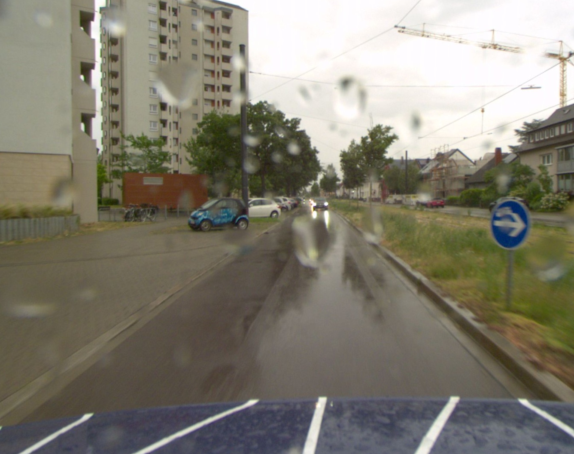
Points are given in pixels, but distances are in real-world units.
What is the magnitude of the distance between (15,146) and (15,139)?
0.77 feet

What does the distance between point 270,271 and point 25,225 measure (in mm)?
9821

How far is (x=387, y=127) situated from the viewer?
21.9 meters

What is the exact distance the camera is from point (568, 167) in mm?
34923

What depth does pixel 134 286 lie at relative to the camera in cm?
784

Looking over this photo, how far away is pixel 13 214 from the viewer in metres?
13.8

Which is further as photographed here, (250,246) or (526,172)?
(526,172)

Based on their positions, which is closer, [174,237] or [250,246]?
[250,246]

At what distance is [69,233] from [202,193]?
24.2 meters

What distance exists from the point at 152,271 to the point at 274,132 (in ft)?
96.1

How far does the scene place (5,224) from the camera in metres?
13.5

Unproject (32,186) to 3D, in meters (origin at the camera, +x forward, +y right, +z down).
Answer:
(16.46, -9.93, -1.66)

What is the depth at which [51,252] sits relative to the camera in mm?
12260

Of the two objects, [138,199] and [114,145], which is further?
[114,145]

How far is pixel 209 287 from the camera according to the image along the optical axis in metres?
7.60

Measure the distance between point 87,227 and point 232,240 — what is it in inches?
356

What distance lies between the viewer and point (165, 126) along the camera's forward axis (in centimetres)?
6623

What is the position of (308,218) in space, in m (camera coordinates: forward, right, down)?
(29.64, 1.76, -0.73)

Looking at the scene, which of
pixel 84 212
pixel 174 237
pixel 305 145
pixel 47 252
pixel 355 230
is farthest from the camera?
pixel 305 145

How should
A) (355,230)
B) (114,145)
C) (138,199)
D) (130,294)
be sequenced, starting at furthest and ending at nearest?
(114,145), (138,199), (355,230), (130,294)

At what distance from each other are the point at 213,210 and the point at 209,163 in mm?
17789

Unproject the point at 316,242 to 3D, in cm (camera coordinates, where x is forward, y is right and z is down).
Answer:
(1418, 115, 53)

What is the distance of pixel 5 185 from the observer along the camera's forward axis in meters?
16.1
